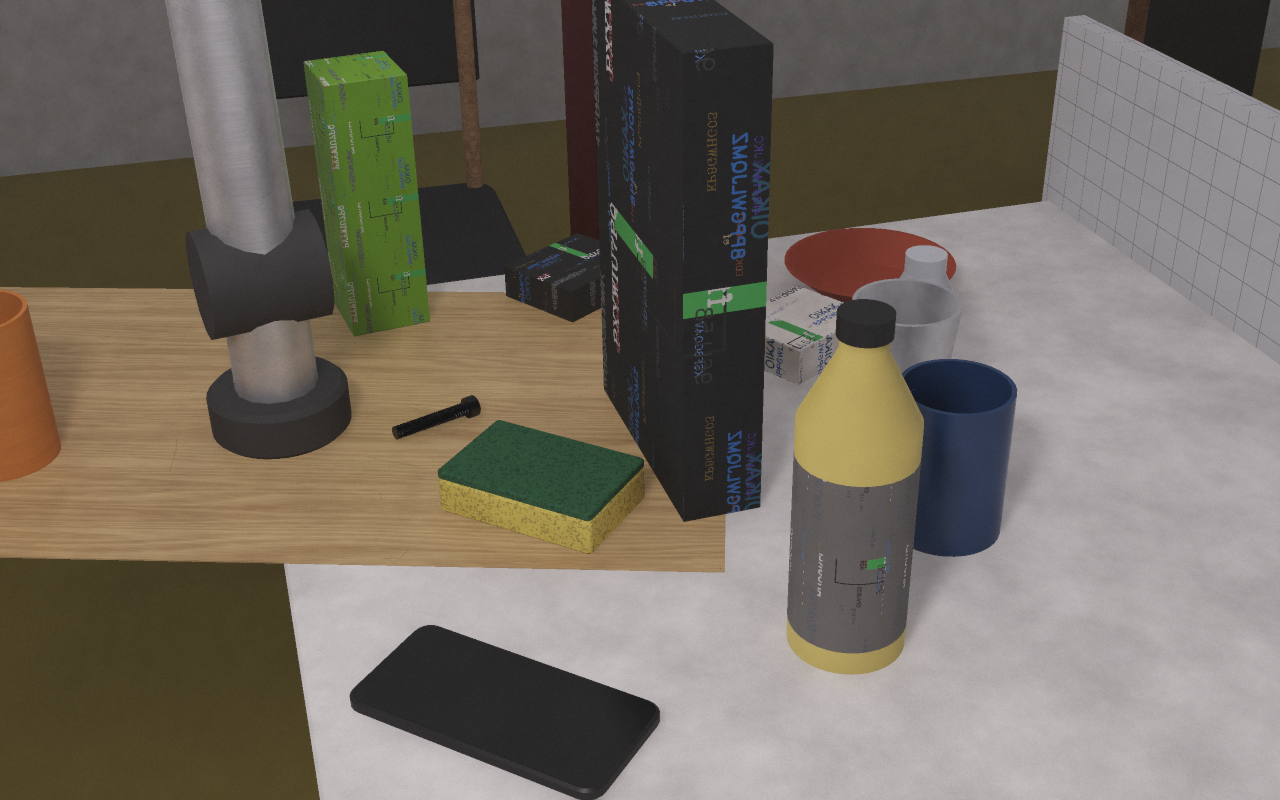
Prompt: I want to know how far the mug at pixel (961,454) is from the camera. I need it in inches. No need to be exact.
Response: 35

Prompt: So how far away from us is the box at pixel (368,190) in this picture in inches? No need to be exact.
Response: 45

Prompt: Give the 3D distance separating the plate at pixel (853,259) and the mug at pixel (961,454). I need it in inches. No need to be exact.
Response: 17

Prompt: The plate at pixel (853,259) or the phone at pixel (508,711), farther from camera?
Response: plate

Prompt: Compute the depth of the spot at (421,255) in camera coordinates. I need it in inches. No need to be exact.
Response: 47

Prompt: In this picture, how far from the camera is the spot at (336,370) in inches? No need to be exact.
Response: 43

